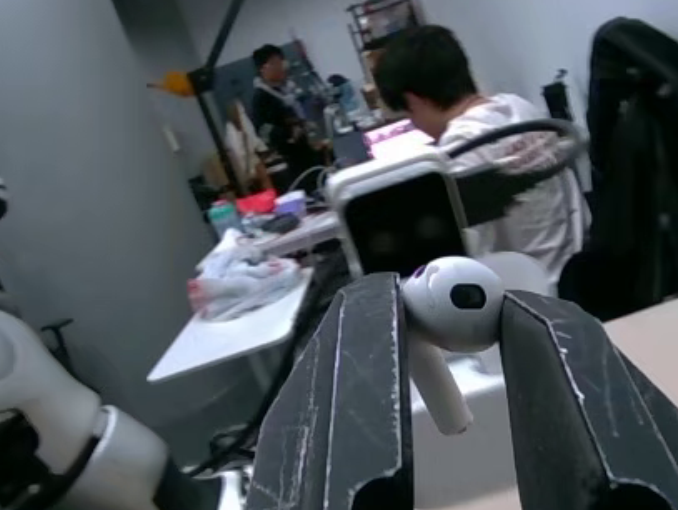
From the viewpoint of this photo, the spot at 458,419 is 5.0 in away.
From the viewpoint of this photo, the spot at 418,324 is 3.9 in away.
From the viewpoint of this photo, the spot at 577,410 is 2.5 in away.
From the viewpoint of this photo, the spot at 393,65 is 54.2 in away.
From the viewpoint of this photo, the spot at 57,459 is 12.6 in away.
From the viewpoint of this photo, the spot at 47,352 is 13.4 in away.
